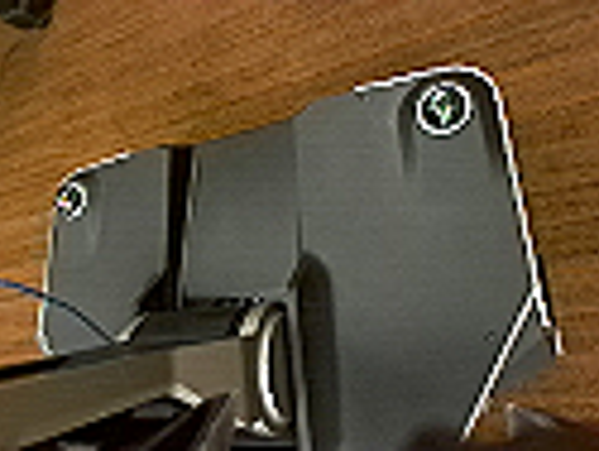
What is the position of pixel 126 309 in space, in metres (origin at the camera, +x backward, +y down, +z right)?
(-0.570, 0.110, -0.224)

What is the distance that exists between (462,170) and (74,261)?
54.2cm

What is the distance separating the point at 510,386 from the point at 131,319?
443mm

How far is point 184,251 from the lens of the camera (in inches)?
23.07

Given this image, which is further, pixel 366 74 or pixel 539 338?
pixel 366 74

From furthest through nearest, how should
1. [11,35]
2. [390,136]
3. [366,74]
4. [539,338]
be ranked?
[11,35] → [366,74] → [390,136] → [539,338]

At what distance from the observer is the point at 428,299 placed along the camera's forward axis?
42.0 centimetres

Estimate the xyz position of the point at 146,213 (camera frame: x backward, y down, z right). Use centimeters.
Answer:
(-59.7, -1.6, -20.9)

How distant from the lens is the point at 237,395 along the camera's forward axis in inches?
14.40

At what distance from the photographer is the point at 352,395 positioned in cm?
42.3

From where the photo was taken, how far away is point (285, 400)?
15.83 inches

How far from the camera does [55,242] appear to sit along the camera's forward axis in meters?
0.66

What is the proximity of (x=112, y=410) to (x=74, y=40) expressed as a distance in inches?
35.73

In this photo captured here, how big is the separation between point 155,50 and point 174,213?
389mm

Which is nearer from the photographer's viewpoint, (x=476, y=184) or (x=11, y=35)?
(x=476, y=184)

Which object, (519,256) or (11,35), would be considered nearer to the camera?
(519,256)

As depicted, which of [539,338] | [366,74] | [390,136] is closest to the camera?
[539,338]

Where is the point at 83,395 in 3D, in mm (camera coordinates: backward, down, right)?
(-253, 98, -124)

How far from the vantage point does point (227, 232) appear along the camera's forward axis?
57.1cm

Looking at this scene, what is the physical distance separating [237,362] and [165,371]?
7.3 cm

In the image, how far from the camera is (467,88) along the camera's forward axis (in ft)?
1.46

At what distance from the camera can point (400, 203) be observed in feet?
1.48

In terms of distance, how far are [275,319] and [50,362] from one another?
0.20m
